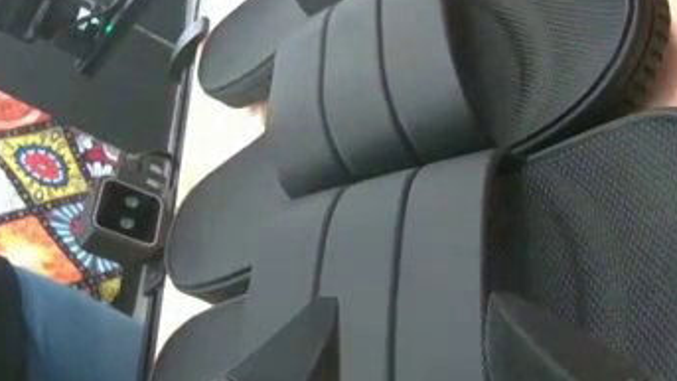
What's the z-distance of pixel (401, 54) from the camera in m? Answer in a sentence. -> The camera sees pixel (401, 54) at a depth of 0.21 meters.
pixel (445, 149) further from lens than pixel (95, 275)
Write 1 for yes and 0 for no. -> 0
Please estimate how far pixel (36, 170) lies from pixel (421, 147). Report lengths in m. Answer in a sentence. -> Pixel (36, 170) and pixel (421, 147) sit about 2.48 meters from each other.
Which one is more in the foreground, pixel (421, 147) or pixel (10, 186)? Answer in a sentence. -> Of pixel (421, 147) and pixel (10, 186), the camera is closer to pixel (421, 147).
